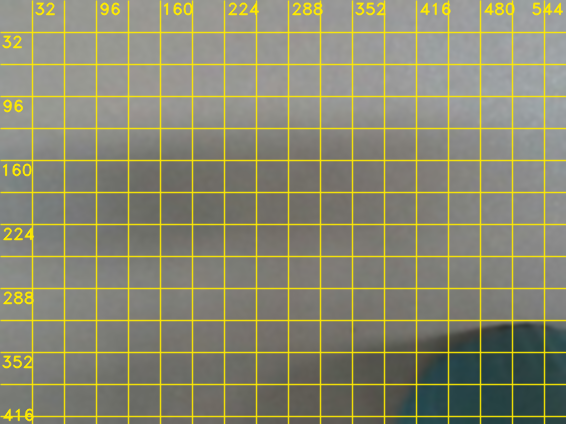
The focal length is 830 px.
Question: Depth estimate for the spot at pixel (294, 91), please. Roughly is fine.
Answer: approximately 9 inches

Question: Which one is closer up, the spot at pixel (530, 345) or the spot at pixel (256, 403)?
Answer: the spot at pixel (530, 345)

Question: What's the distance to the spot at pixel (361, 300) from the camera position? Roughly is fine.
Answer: approximately 9 inches

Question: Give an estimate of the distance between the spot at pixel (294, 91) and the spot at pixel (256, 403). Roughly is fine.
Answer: approximately 3 inches

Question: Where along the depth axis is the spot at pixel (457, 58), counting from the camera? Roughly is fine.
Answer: approximately 8 inches

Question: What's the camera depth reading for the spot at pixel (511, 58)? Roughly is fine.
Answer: approximately 8 inches

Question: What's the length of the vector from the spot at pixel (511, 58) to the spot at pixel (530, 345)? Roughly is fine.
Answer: approximately 3 inches

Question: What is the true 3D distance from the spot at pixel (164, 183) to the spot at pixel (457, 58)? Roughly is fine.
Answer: approximately 3 inches

